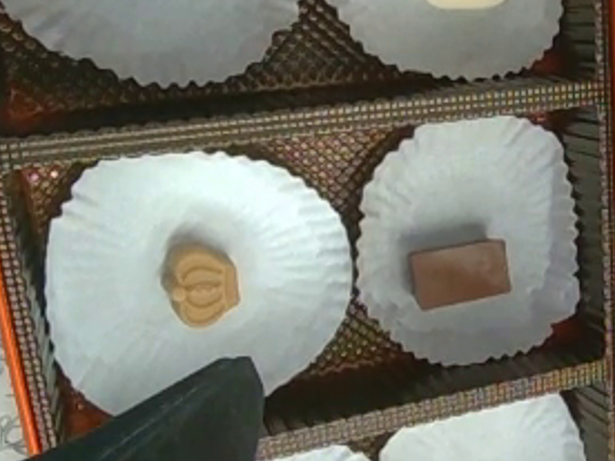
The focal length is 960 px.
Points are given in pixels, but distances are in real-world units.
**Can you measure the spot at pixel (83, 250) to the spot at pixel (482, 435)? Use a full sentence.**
The segment joining the spot at pixel (83, 250) and the spot at pixel (482, 435) has a length of 0.168m.

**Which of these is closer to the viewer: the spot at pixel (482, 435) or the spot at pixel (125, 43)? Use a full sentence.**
The spot at pixel (482, 435) and the spot at pixel (125, 43) differ in depth, and the closer of them is the spot at pixel (125, 43).

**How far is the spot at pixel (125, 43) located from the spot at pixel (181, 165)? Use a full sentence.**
The real-world distance between the spot at pixel (125, 43) and the spot at pixel (181, 165) is approximately 0.042m.

